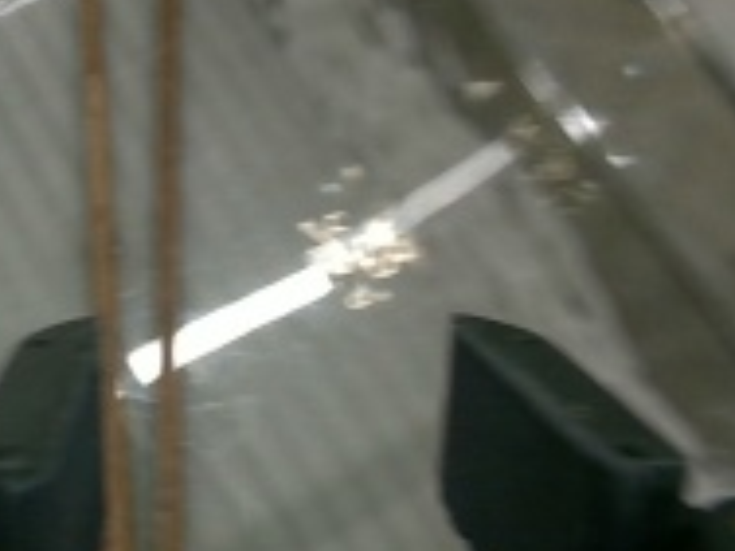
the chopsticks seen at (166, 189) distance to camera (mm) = 222
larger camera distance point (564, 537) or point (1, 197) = point (1, 197)
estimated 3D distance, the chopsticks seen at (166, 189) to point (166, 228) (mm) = 11
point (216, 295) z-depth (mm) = 217
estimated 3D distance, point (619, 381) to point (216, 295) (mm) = 108
